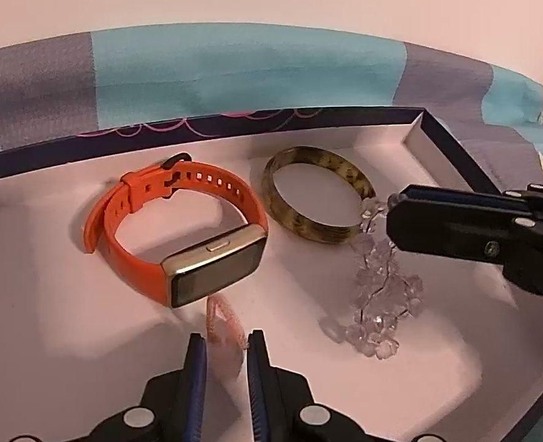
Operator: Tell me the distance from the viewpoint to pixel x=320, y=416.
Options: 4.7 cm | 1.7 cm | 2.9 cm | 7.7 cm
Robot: 7.7 cm
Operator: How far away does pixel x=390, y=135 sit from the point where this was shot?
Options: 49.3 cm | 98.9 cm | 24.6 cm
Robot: 24.6 cm
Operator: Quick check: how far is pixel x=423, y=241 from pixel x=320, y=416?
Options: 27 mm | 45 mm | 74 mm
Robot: 74 mm
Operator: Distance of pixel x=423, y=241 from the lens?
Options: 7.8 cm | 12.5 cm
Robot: 12.5 cm
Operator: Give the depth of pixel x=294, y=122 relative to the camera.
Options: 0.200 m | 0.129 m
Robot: 0.200 m
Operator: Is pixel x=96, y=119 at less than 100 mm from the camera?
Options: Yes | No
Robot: No
